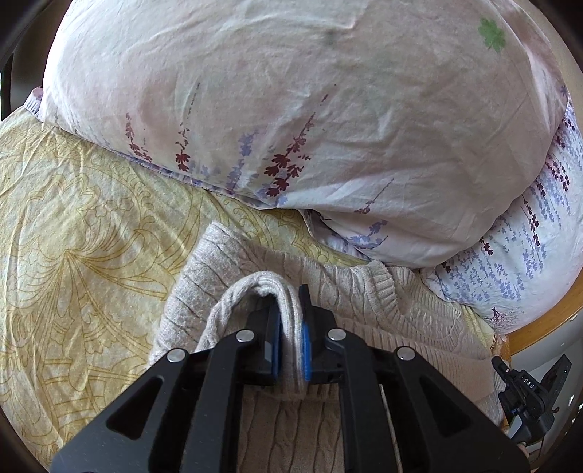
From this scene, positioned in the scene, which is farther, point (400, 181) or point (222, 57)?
point (400, 181)

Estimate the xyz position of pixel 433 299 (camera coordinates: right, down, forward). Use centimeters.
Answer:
(17.8, 7.8, 22.9)

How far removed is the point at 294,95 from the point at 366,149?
0.04m

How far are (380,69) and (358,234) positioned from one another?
0.13m

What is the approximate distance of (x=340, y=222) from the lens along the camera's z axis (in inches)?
6.51

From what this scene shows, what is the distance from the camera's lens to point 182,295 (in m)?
0.10

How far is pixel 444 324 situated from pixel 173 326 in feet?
0.95

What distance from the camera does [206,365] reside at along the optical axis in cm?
6.8

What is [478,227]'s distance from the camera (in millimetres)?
161

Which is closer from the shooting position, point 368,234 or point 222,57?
point 222,57

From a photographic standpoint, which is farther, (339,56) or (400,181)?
(400,181)

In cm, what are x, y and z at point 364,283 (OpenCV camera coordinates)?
(6.0, 3.7, 17.2)

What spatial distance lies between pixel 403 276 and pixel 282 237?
12.3 centimetres

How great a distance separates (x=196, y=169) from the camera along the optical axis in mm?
132

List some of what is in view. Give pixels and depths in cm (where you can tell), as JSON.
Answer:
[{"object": "yellow bed sheet", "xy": [72, 236]}, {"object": "beige sweater", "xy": [364, 302], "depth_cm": 16.5}, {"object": "flowery pillows", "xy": [291, 108], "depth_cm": 9.1}]

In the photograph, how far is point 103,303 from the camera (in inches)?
3.32

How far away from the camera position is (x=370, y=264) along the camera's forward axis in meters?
0.19

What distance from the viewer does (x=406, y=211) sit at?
134mm
